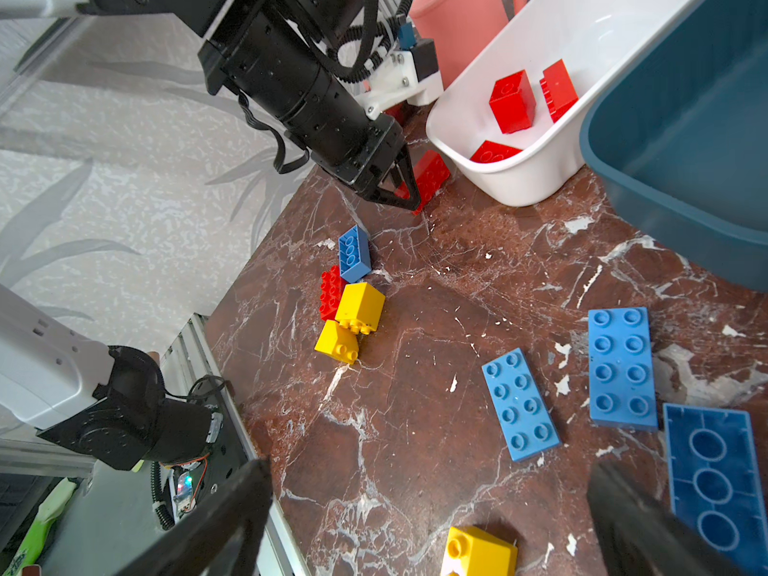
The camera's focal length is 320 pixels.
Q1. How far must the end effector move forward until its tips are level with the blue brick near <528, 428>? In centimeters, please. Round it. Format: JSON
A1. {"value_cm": 9}

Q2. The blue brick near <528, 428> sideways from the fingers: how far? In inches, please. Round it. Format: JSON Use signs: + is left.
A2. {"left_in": -3}

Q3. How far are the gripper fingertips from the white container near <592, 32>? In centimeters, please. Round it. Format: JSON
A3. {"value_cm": 44}

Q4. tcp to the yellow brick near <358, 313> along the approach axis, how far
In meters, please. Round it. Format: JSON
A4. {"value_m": 0.21}

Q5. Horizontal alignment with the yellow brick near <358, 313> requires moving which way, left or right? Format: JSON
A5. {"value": "left"}

